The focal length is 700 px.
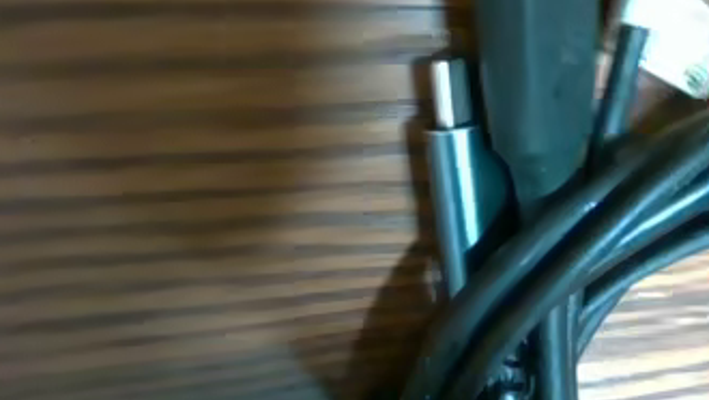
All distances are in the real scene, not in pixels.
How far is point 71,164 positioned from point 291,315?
0.101ft

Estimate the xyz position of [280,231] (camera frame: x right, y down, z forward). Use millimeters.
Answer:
(-9, 4, 85)

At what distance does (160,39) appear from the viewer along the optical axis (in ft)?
0.25

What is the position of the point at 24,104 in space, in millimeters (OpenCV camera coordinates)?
(-34, -10, 76)

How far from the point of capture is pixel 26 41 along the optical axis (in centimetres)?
7.4

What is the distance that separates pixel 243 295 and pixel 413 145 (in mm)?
28

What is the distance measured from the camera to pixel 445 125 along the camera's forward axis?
0.258 feet

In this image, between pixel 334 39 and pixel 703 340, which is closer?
pixel 334 39

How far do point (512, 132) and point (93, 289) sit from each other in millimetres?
51

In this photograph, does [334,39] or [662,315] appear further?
[662,315]

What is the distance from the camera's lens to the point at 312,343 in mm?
92

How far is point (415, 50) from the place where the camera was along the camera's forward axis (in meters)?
0.08

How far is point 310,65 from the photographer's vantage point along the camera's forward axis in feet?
0.26

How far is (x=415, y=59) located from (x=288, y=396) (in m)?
0.05

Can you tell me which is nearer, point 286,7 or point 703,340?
point 286,7

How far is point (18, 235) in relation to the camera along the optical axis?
0.08 meters

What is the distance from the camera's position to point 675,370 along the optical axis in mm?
102

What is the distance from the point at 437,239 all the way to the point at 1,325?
5.1 cm

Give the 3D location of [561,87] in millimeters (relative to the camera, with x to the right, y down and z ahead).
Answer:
(22, -12, 72)

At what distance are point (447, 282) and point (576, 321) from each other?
0.69 inches

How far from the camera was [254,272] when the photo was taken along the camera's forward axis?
0.09 meters
